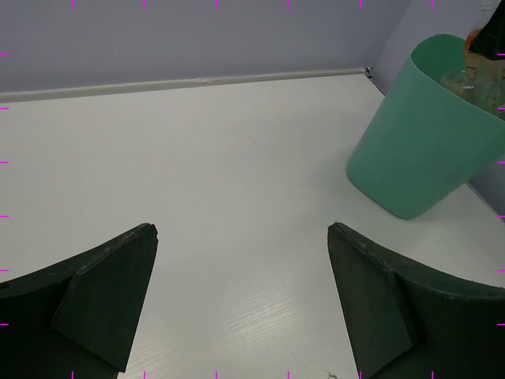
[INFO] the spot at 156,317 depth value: 41.0 cm
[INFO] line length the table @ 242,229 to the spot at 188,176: 13.8 cm
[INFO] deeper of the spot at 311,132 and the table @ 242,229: the spot at 311,132
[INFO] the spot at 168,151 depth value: 57.6 cm
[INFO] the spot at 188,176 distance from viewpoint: 55.3 cm
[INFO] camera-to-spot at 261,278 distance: 47.4 cm
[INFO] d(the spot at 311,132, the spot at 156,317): 49.8 cm
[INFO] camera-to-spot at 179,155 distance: 57.6 cm
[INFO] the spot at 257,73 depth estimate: 79.1 cm
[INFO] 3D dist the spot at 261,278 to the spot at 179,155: 27.2 cm
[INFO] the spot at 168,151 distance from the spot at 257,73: 35.6 cm
